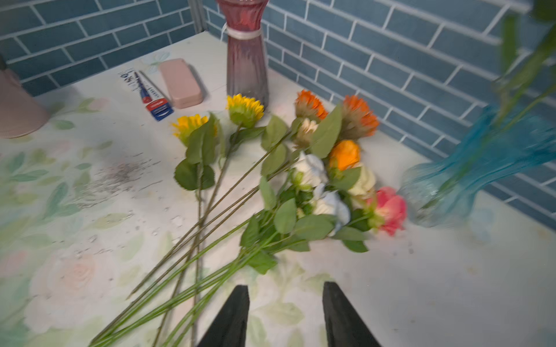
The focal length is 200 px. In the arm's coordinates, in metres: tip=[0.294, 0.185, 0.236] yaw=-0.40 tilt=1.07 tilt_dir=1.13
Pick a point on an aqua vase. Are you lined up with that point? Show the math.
Aqua vase: at (497, 149)
Spot straight below the gripper: (269, 313)
Gap right in the image ≈ 0.258 m
Gap up in the image ≈ 0.150 m
Image right, in the arm's axes = (cos(yaw), sin(yaw)) = (cos(-0.40), sin(-0.40)) = (0.921, -0.389)
Image up, in the arm's axes = (-sin(yaw), cos(yaw)) = (0.389, 0.921)
Move = gap right * image right + gap up * image up = 0.258 * (0.921, -0.389) + 0.150 * (0.389, 0.921) = (0.296, 0.038) m
Target = tip + move = (0.294, 0.185) + (0.296, 0.038) = (0.590, 0.223) m
Length of the move = sqrt(0.296^2 + 0.038^2) = 0.298 m
Lined up (within 0.02 m)? 0.298 >= 0.02, so no
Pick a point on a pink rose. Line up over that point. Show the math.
Pink rose: at (391, 208)
Spot straight below the gripper: (269, 313)
Gap right in the image ≈ 0.198 m
Gap up in the image ≈ 0.140 m
Image right, in the arm's axes = (cos(yaw), sin(yaw)) = (cos(-0.40), sin(-0.40)) = (0.921, -0.389)
Image up, in the arm's axes = (-sin(yaw), cos(yaw)) = (0.389, 0.921)
Move = gap right * image right + gap up * image up = 0.198 * (0.921, -0.389) + 0.140 * (0.389, 0.921) = (0.237, 0.052) m
Target = tip + move = (0.294, 0.185) + (0.237, 0.052) = (0.531, 0.237) m
Length of the move = sqrt(0.237^2 + 0.052^2) = 0.243 m
Lined up already (within 0.02 m)? 0.243 >= 0.02, so no
